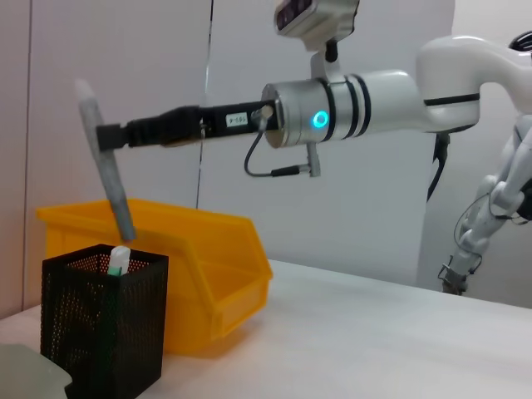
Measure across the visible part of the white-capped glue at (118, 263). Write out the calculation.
Physical size ≈ 2.2 cm
Edges: (117, 275), (121, 246)
Size in pixels = √((121 - 117)² + (275 - 246)²) = 29 px
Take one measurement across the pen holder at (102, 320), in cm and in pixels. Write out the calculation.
Physical size ≈ 9.7 cm
Edges: (42, 320), (164, 323)
Size in pixels = √((164 - 42)² + (323 - 320)²) = 122 px
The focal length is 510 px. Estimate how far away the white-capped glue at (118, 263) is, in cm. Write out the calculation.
Depth = focal length · physical size / size in pixels = 510 · 2.2 / 29 = 38.7 cm
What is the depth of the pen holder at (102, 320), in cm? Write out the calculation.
Depth = focal length · physical size / size in pixels = 510 · 9.7 / 122 = 40.5 cm
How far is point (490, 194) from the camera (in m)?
1.930
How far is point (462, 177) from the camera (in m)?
2.471
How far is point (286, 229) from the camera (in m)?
0.910
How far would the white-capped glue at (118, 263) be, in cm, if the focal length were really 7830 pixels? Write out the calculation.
Depth = focal length · physical size / size in pixels = 7830 · 2.2 / 29 = 594.0 cm
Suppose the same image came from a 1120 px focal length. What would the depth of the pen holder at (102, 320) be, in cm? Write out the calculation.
Depth = focal length · physical size / size in pixels = 1120 · 9.7 / 122 = 89.0 cm
